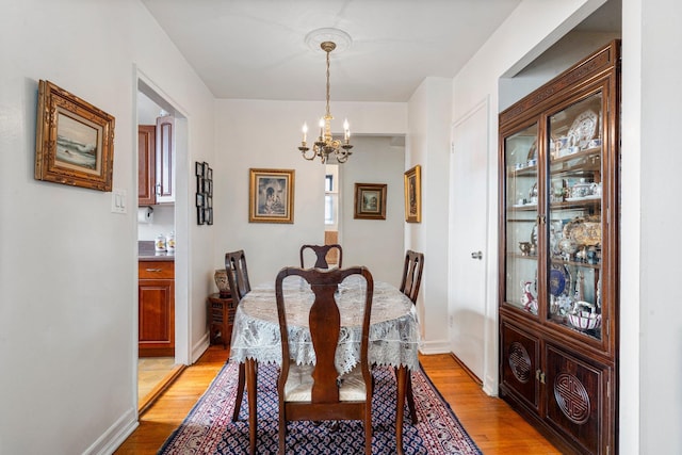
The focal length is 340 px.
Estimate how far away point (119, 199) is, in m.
1.91
